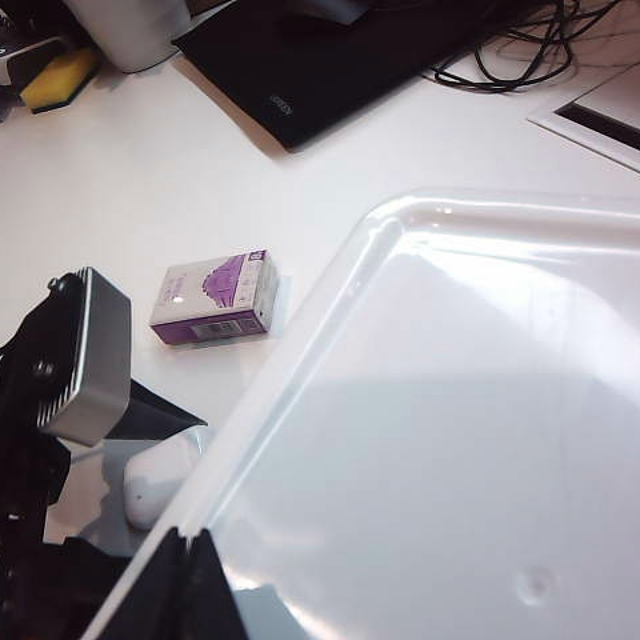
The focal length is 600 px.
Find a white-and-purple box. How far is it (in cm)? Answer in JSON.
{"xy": [223, 296], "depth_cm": 37.9}
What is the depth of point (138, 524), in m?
0.311
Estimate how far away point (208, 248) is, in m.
0.471
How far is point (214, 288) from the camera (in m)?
0.387
